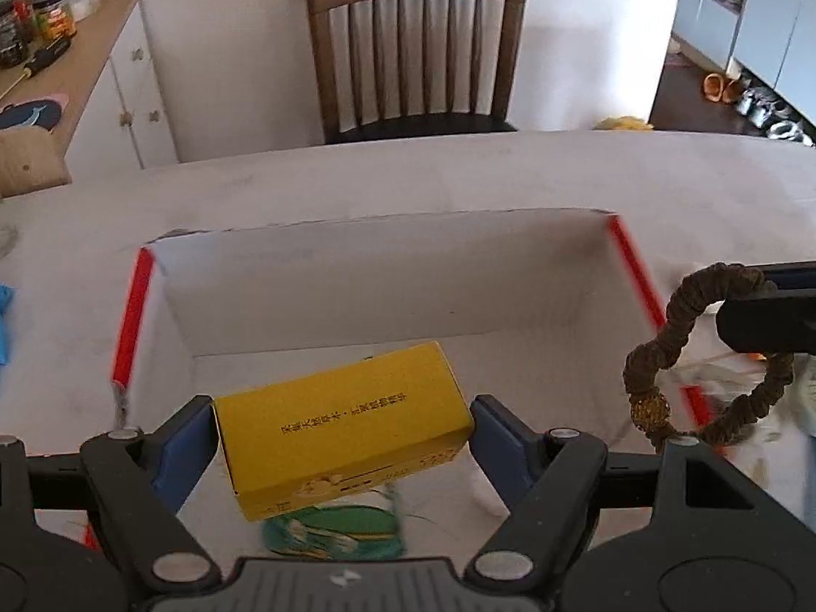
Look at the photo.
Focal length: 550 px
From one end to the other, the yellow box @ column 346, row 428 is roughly 6.7 centimeters.
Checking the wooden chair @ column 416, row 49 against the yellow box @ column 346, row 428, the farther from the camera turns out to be the wooden chair.
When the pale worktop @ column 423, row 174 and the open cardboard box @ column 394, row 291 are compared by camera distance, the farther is the pale worktop.
